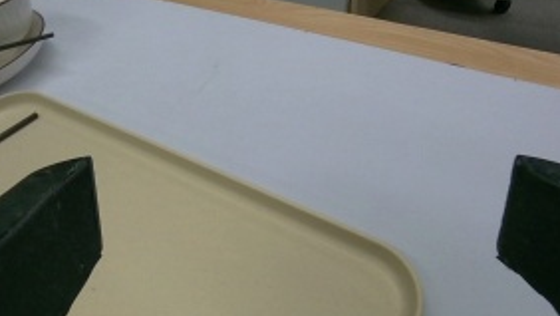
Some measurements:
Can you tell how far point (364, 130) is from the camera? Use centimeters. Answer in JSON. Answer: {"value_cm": 33.2}
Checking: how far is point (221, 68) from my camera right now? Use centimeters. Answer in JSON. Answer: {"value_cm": 40.5}
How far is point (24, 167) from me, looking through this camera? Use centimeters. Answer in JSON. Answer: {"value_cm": 31.5}
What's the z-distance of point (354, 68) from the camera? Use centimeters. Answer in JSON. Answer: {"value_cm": 39.4}
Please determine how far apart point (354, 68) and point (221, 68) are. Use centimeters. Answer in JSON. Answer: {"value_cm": 12.3}
